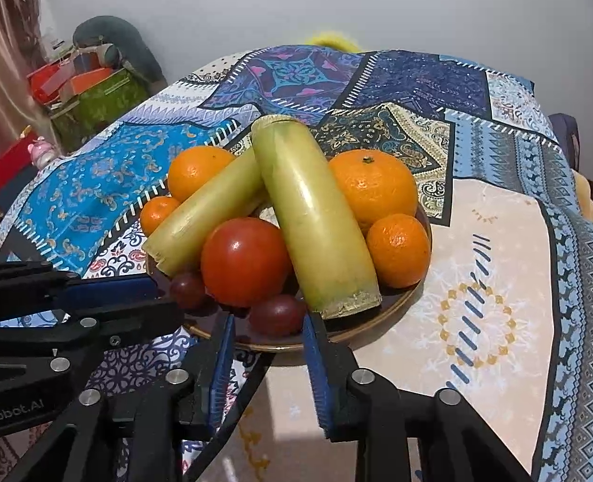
Comparing the surface at (x=133, y=362) with the surface at (x=296, y=42), the object at greater depth is the surface at (x=296, y=42).
The surface at (x=309, y=339) is at a depth of 3.9 inches.
A string stretched from the surface at (x=296, y=42) to the surface at (x=90, y=148) would measure 40.3 inches.
The surface at (x=100, y=358) has a depth from the camera of 3.2 inches.
The distance of the surface at (x=133, y=362) from the surface at (x=459, y=121) is about 15.9 inches.
Comparing how far the surface at (x=90, y=148) and the surface at (x=459, y=121) are from the camera, the nearer is the surface at (x=459, y=121).
Between the surface at (x=100, y=358) and the surface at (x=30, y=279), the distance is 2.8 inches.
The surface at (x=30, y=279) sits 3.9 inches from the camera.
